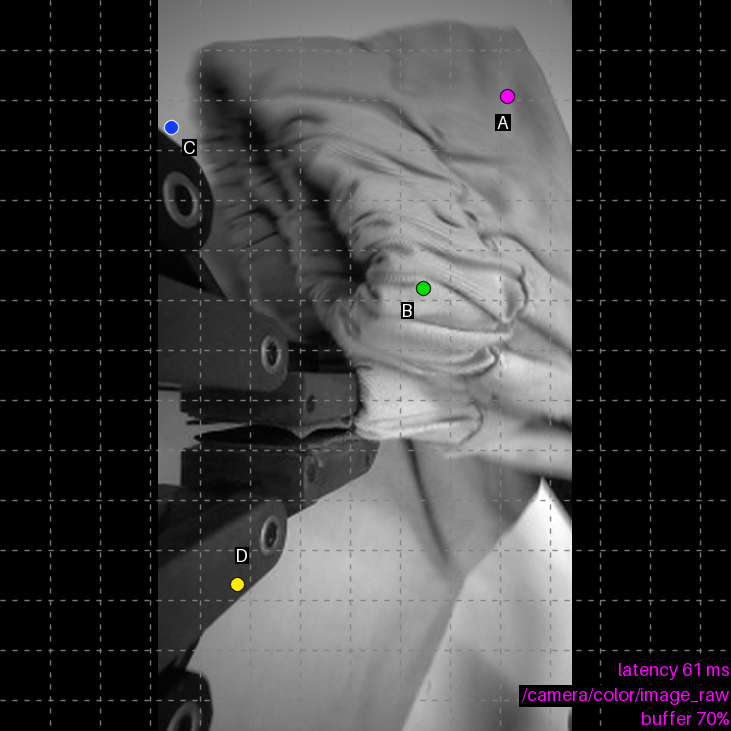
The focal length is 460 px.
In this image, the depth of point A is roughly 10.7 centimeters.
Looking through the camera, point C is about 14.0 centimeters away.
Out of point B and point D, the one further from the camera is point B.
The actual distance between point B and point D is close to 6.0 centimeters.
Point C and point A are 9.8 centimeters apart.
